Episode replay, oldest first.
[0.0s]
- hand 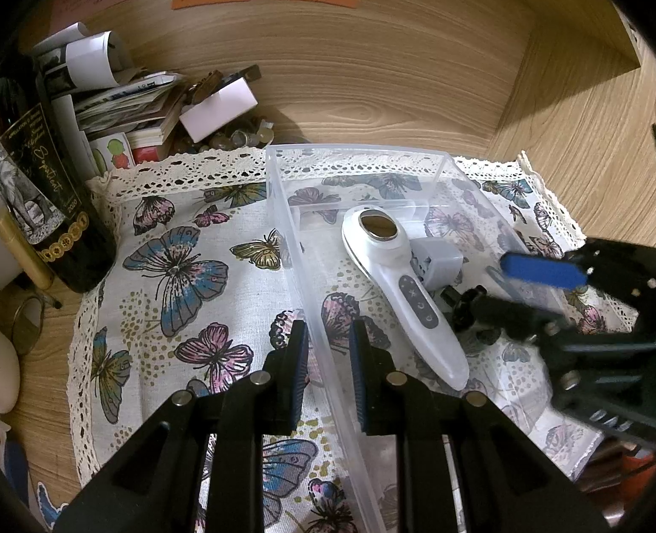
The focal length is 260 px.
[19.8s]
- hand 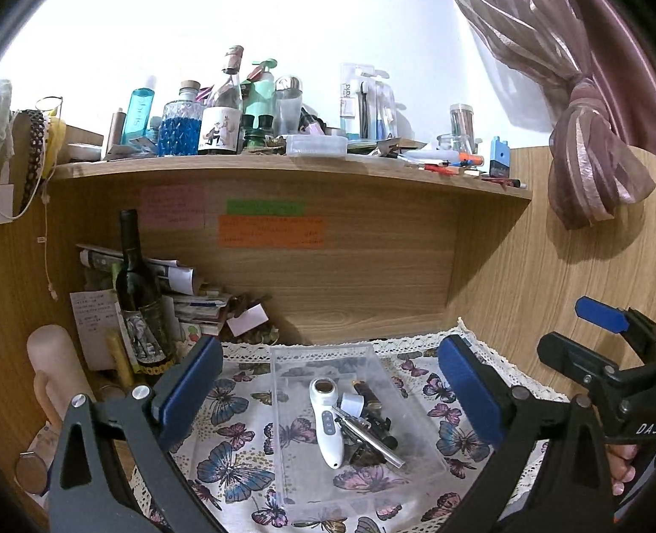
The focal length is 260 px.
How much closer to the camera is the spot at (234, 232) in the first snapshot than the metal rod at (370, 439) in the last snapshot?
2.5 inches.
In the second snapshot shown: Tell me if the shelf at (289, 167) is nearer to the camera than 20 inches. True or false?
True.
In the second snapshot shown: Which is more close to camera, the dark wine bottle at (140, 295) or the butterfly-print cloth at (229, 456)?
The butterfly-print cloth.
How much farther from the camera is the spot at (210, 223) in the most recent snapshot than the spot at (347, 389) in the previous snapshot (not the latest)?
12.2 inches.
